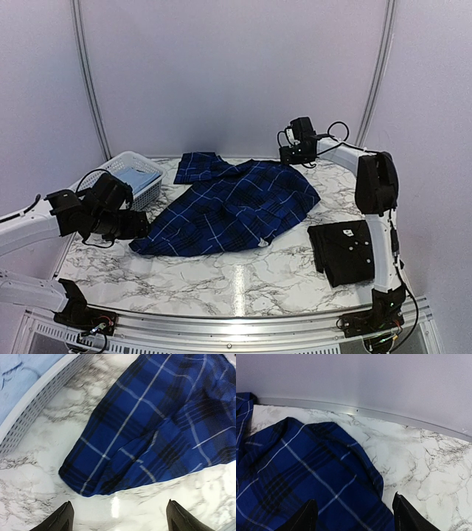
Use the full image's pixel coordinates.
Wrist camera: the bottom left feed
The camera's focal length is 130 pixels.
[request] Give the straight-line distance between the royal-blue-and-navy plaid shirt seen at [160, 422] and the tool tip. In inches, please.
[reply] Approx. 7.5 inches.
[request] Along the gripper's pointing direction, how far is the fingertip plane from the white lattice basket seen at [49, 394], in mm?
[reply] Approx. 145 millimeters.
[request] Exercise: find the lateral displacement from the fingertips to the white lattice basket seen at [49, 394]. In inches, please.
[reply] Left: 4.6 inches.
